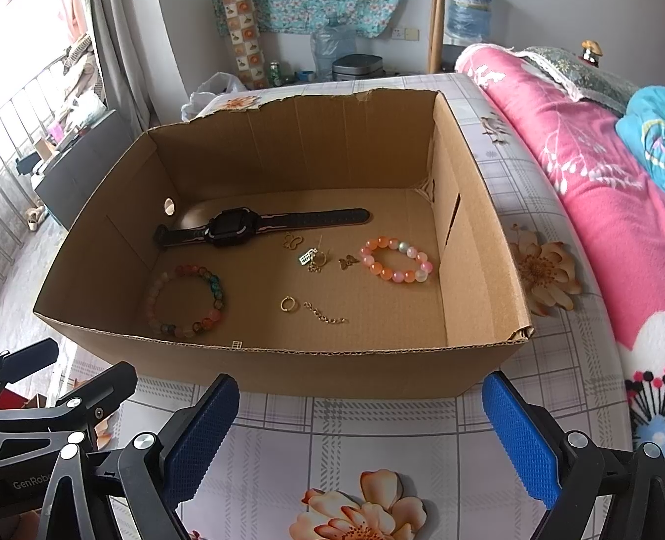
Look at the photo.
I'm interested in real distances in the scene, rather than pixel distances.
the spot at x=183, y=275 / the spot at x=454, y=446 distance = 276 mm
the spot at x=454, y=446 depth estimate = 164 mm
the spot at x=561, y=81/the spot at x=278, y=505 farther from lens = The spot at x=561, y=81
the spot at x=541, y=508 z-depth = 117 mm
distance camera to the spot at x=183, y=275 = 274 mm
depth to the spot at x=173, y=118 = 1527 mm
